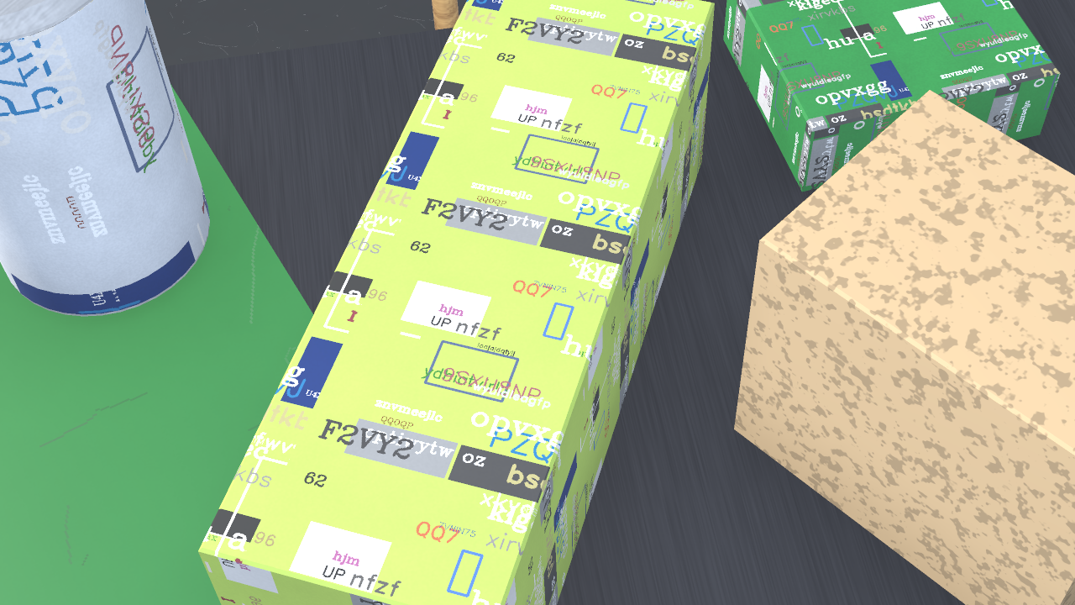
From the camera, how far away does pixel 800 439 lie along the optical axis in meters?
0.42

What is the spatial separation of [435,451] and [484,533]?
2.5 centimetres

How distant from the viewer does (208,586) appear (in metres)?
0.42

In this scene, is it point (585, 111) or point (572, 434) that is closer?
point (572, 434)

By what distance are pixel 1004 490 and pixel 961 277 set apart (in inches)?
2.03

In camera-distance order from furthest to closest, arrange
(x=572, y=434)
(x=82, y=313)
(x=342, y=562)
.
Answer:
(x=82, y=313), (x=572, y=434), (x=342, y=562)

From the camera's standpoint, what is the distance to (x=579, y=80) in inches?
17.12

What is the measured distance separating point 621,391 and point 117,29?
170mm

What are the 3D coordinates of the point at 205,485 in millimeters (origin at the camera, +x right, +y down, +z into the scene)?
(-95, 52, 441)

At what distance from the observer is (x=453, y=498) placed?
1.164 feet

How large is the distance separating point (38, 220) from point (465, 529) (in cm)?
17.0

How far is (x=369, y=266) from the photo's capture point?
15.61 inches

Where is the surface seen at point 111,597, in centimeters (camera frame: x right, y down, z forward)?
(-11.6, 8.0, 42.1)

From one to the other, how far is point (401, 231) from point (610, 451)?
3.66 inches

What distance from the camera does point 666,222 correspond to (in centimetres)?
45.7

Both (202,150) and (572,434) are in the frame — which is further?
(202,150)

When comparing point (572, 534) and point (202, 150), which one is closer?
point (572, 534)

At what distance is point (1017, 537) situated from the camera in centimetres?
37.4

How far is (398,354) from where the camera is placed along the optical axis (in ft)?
1.25

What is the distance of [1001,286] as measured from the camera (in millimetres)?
366

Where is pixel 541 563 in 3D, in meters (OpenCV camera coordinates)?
(0.001, 0.063, 0.375)

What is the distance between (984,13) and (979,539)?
198 mm

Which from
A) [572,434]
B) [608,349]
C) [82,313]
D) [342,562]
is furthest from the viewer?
[82,313]
